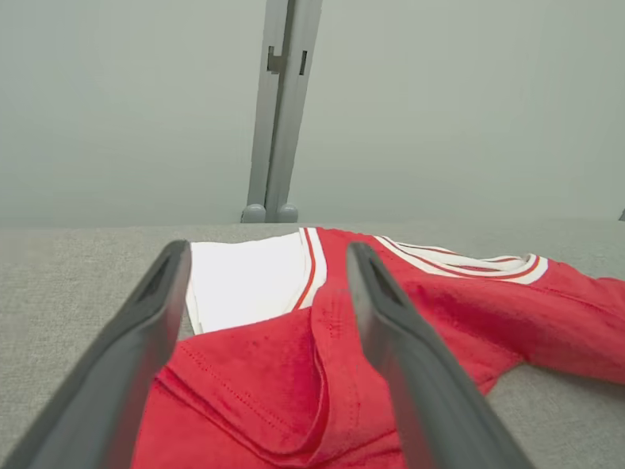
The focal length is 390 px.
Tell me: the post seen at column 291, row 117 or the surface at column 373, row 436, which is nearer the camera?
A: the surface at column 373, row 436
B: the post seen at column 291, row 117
A

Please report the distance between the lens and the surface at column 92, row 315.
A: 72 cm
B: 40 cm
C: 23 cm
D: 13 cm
C

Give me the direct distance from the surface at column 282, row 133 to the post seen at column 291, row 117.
3 cm

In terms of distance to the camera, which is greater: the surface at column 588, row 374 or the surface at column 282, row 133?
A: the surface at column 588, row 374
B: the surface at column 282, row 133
B

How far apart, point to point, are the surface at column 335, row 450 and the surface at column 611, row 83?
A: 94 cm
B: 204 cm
A

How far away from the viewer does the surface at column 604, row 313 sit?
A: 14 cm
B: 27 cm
B

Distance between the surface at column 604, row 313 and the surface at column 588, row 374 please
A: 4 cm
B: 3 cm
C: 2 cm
A

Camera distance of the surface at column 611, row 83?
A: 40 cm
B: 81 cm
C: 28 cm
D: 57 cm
B

